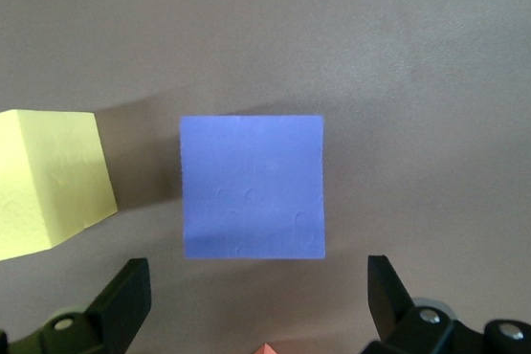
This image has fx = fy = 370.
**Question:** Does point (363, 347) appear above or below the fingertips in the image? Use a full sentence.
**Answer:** Point (363, 347) appears below the fingertips in the image.

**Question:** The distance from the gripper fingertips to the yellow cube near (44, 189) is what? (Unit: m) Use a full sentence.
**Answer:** The yellow cube near (44, 189) sits 0.099 metres from the gripper's fingertips.

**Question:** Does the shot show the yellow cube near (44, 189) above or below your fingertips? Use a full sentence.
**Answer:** The yellow cube near (44, 189) appears above the fingertips in the shot.

